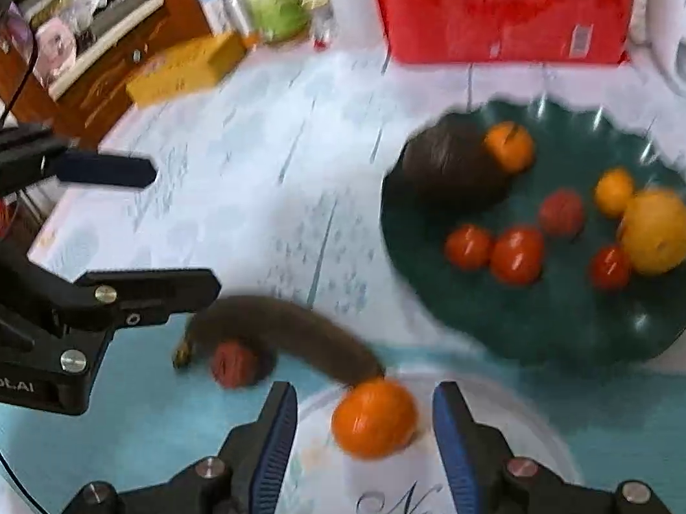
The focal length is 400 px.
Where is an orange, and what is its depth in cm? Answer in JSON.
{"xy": [375, 417], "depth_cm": 18.1}
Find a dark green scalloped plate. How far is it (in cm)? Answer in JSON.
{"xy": [555, 321], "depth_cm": 21.8}
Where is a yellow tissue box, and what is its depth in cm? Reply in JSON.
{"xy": [191, 66], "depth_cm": 45.7}
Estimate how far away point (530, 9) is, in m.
0.296
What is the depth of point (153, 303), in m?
0.126
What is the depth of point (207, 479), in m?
0.073
